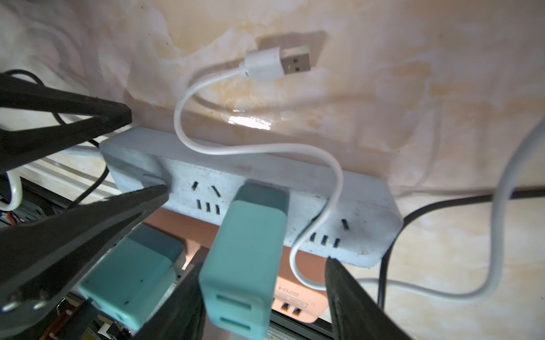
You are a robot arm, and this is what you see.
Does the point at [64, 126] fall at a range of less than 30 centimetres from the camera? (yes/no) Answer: yes
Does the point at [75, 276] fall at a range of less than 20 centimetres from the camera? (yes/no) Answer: yes
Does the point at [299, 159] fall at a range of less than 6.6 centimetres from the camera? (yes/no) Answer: no
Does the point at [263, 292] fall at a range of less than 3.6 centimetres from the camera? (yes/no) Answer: no
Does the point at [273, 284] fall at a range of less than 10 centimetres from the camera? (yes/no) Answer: yes
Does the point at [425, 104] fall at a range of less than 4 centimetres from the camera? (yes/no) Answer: no
